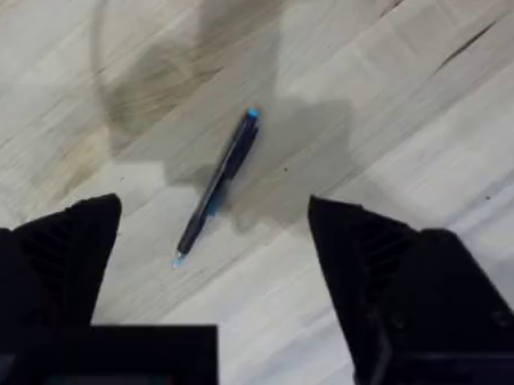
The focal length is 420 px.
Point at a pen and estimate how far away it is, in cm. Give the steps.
Position in the image: (217, 189)
Edge pixels: (182, 259), (257, 110)
Size in the image = √((257 − 182)² + (259 − 110)²) = 167 px
Real size ≈ 13.9 cm
Distance = focal length × real size / size in the image = 420 × 13.9 / 167 = 35.0 cm
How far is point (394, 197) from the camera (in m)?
0.349
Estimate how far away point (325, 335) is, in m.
0.382
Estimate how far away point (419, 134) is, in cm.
33.6
